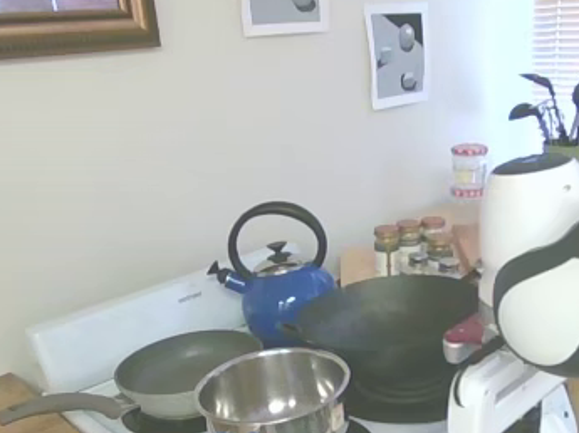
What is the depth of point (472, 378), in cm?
59.9
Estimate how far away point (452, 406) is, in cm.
61.8
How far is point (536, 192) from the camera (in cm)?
54.2
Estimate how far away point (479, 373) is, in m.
0.600
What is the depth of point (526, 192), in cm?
54.4
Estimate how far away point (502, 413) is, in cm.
62.9
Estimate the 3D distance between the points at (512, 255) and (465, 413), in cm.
15.1
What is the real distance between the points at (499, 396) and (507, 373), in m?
0.025
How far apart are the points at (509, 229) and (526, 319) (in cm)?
11.8
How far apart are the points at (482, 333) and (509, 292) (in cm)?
16.3
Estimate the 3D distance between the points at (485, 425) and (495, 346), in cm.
7.4
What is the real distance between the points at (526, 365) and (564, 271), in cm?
20.1
